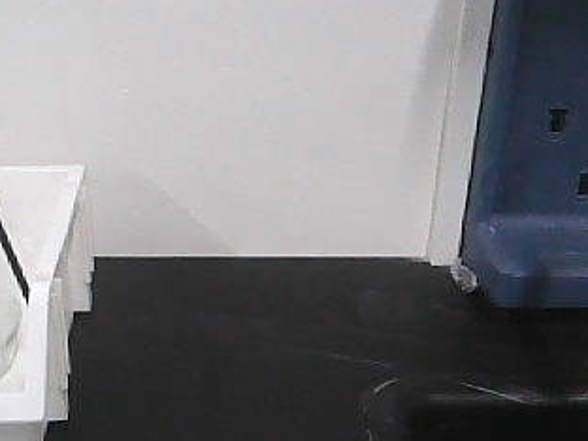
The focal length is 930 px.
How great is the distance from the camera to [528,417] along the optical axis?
64.9cm

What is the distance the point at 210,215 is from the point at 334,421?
0.824 feet

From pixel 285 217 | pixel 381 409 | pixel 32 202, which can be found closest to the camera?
pixel 381 409

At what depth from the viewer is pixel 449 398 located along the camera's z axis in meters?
0.651

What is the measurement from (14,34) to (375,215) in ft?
1.077

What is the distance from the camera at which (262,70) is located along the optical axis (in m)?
0.753

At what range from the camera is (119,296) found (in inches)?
29.92

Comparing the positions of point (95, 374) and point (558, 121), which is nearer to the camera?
point (95, 374)

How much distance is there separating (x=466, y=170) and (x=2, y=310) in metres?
0.389

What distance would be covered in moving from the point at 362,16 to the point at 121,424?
1.187 ft

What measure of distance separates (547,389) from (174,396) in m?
0.267

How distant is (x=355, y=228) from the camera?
82.2 cm

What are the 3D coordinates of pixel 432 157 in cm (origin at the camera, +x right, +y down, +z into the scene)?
(11.8, -5.3, 79.4)

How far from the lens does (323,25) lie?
0.740 m

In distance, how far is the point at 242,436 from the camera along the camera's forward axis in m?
0.608

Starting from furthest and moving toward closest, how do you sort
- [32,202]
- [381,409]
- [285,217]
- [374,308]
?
[285,217] → [374,308] → [32,202] → [381,409]

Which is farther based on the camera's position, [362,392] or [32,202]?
[32,202]

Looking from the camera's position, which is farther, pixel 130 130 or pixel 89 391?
pixel 130 130

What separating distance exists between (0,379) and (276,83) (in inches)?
12.25

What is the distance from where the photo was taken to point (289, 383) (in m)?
0.662

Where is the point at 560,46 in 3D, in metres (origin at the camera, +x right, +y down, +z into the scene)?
(0.205, -0.133, 0.725)

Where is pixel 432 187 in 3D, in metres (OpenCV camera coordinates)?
(0.120, -0.028, 0.807)

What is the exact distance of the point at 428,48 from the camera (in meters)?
0.752
